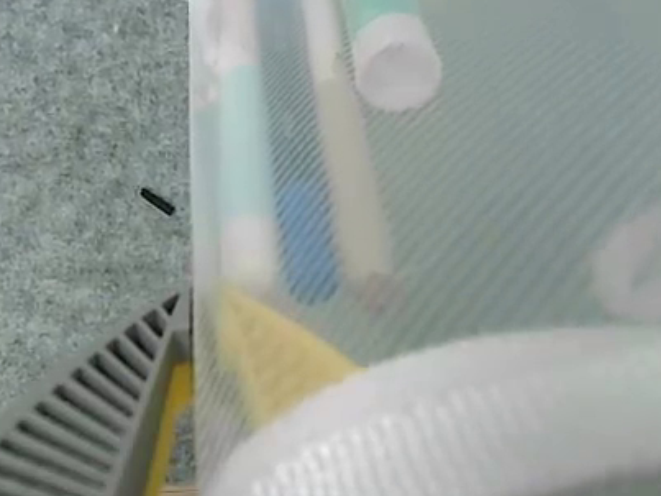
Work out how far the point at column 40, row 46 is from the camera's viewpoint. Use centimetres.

22.6 cm

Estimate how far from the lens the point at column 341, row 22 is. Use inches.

8.0 in

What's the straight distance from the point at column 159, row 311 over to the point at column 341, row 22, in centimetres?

11.0 cm

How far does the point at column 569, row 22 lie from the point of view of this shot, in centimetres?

19.9 cm

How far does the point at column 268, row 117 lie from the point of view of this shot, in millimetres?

178 mm

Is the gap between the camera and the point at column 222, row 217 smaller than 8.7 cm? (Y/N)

N

